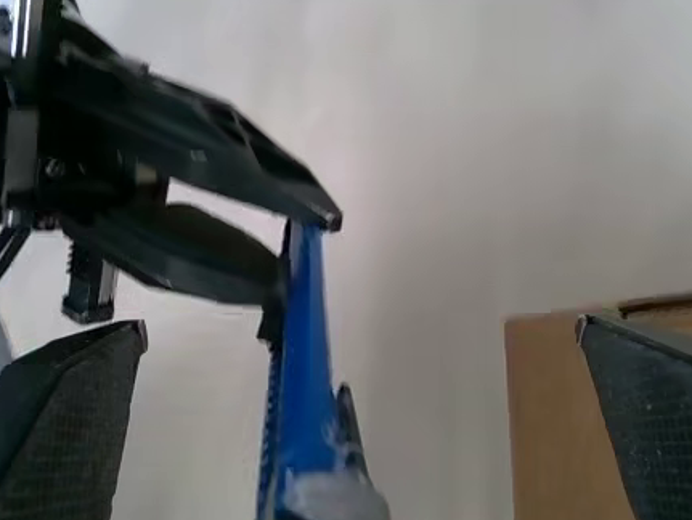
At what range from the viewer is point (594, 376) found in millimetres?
98

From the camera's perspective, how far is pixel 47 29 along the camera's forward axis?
0.140m

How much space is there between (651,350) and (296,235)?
7.7 centimetres

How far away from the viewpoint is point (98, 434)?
80 mm

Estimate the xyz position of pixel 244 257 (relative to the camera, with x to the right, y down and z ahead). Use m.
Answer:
(-0.023, 0.000, 0.146)

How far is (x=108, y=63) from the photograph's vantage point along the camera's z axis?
145 millimetres

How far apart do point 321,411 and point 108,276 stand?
10.0 centimetres

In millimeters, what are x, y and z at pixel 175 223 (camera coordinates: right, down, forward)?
(-42, -9, 155)

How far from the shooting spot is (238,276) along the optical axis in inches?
5.51

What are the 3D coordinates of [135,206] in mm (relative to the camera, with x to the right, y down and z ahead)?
(-53, -14, 160)

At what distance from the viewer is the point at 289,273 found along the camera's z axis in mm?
138

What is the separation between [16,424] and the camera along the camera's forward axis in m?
0.064

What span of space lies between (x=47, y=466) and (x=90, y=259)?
0.401 feet

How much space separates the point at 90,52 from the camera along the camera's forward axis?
149mm

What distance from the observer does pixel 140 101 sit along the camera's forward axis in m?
0.136

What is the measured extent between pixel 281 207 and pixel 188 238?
0.102 feet

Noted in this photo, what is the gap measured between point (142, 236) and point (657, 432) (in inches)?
4.48

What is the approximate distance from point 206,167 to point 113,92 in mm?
30
